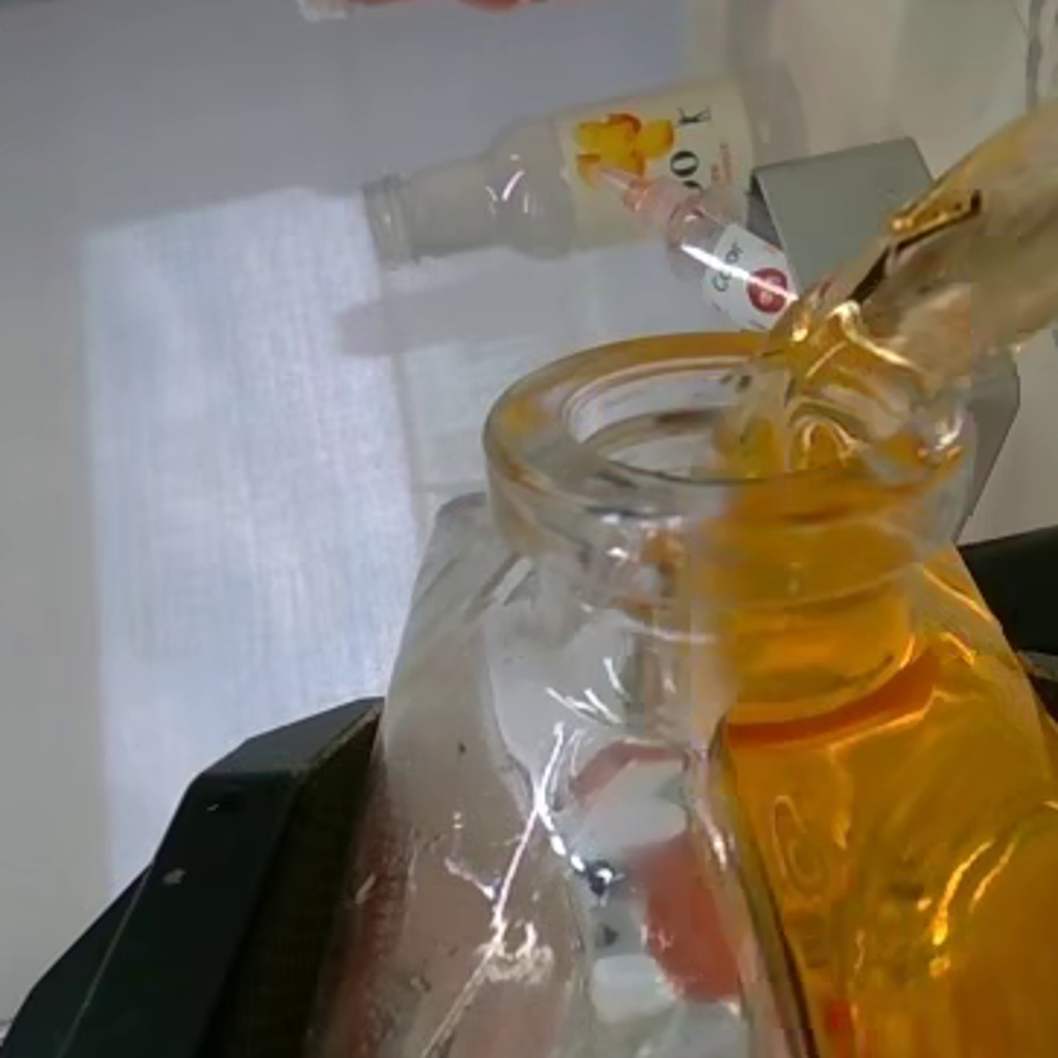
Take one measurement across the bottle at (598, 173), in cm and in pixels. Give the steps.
True size ~ 19.2 cm
Edges: (372, 225), (796, 129)
Size in the image = sqrt((796 - 372)**2 + (225 - 129)**2) = 435 px
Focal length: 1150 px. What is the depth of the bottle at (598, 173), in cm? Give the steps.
Depth = focal length * true size / size in the image = 1150 * 19.2 / 435 = 50.8 cm
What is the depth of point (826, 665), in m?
0.08
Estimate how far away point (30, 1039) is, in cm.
6.1
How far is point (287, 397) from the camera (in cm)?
68.2
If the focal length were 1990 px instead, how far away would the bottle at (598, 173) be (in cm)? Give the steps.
Depth = focal length * true size / size in the image = 1990 * 19.2 / 435 = 87.8 cm
